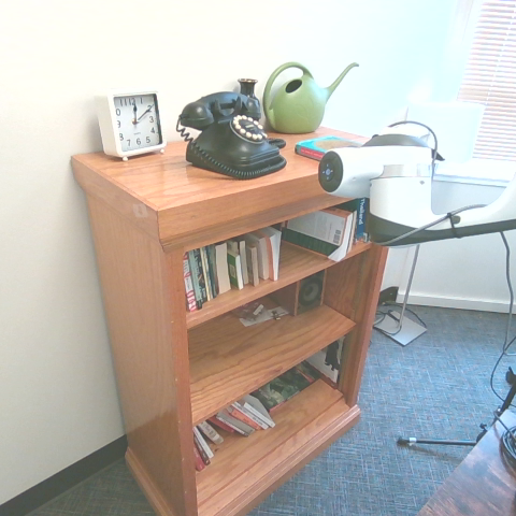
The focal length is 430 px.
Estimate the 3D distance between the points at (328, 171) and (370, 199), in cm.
8.4
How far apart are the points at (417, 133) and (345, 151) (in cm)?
18.0
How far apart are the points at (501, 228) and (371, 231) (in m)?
0.186
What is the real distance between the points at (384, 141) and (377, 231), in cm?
14.2
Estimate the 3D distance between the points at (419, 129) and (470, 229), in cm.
25.3
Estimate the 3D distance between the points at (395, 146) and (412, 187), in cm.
6.8
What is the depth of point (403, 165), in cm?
66.2
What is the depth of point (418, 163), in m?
0.663
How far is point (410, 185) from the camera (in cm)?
66.6
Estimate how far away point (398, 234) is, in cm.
67.7
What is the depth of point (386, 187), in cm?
67.8
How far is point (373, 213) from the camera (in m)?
0.705
